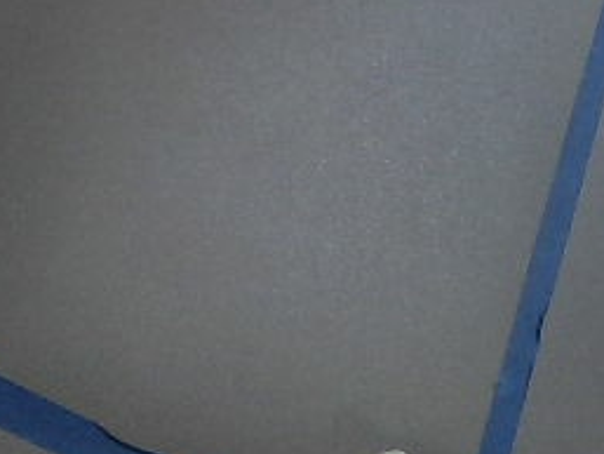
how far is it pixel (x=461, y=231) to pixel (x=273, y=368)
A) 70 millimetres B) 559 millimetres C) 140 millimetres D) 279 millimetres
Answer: A
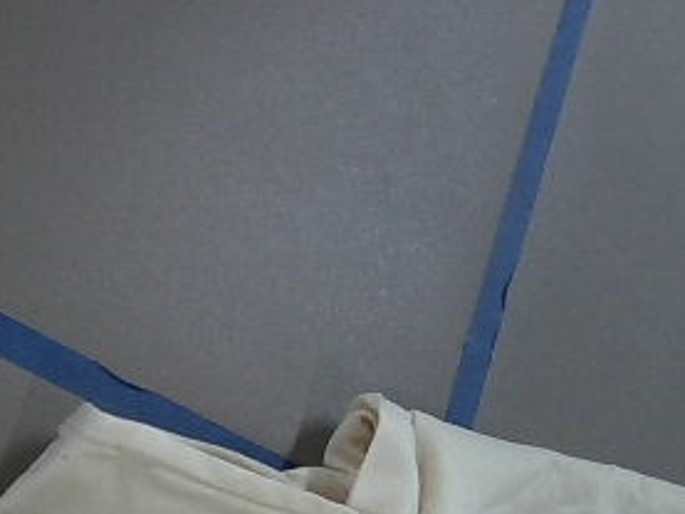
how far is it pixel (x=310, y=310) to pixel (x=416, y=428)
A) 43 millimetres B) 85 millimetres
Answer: A
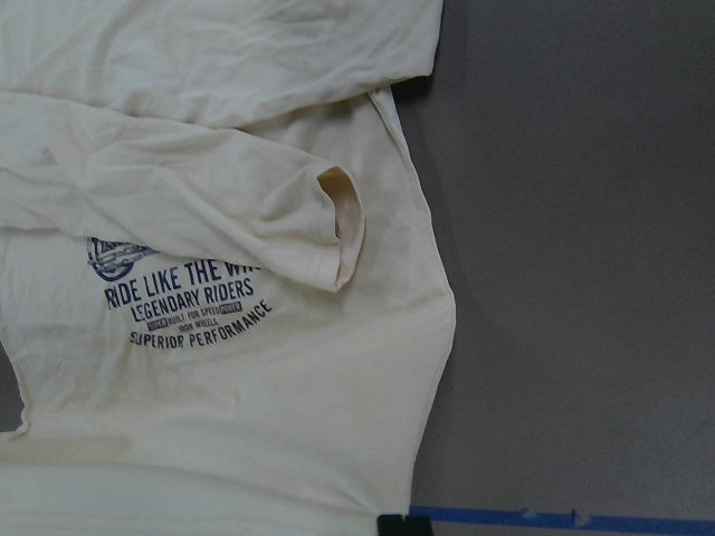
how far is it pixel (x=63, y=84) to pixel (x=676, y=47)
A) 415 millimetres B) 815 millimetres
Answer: A
